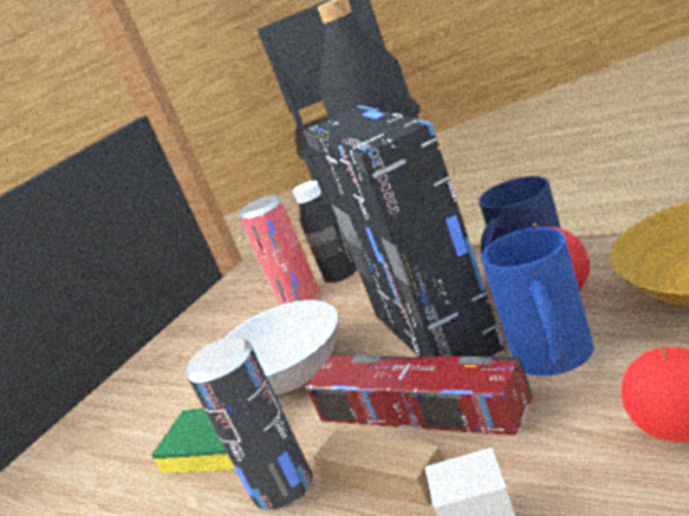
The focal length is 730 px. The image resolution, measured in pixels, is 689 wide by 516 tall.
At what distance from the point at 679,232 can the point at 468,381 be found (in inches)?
10.77

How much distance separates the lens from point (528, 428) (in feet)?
1.821

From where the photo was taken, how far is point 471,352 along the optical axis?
0.645 metres

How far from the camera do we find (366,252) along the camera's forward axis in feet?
2.277

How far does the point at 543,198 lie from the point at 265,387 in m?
0.347

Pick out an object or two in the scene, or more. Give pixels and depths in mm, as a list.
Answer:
- bowl (290, 342): 782 mm
- block (471, 501): 457 mm
- box (406, 232): 593 mm
- mug (535, 288): 553 mm

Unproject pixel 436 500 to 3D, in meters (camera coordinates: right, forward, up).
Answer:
(0.058, 0.463, -0.152)

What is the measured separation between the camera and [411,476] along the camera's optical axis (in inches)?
20.03

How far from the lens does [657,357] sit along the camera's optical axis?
486mm

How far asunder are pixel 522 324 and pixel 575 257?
10.9cm

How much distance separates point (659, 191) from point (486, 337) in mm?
1901

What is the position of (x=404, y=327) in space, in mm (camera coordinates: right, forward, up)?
(56, 688, -65)

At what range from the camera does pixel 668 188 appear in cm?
232.9

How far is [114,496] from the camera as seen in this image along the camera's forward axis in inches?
25.92

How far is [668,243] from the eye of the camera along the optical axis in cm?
68.9
